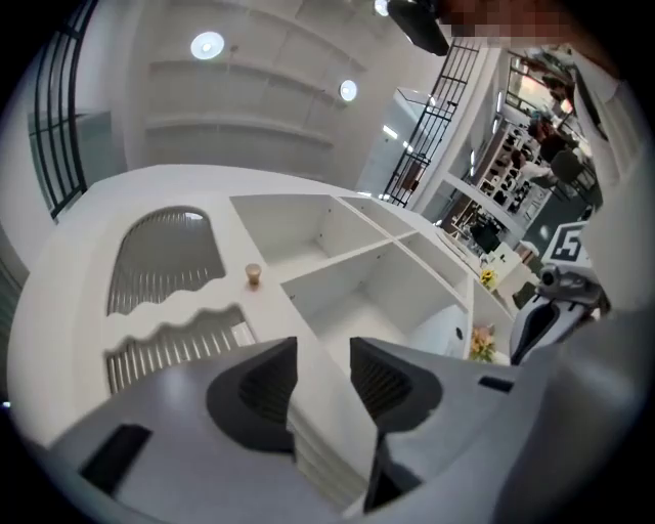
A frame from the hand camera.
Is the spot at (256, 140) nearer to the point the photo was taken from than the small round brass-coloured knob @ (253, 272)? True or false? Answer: False
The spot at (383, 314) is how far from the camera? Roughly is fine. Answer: Roughly 55 centimeters
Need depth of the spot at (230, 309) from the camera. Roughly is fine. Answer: Roughly 16 centimeters
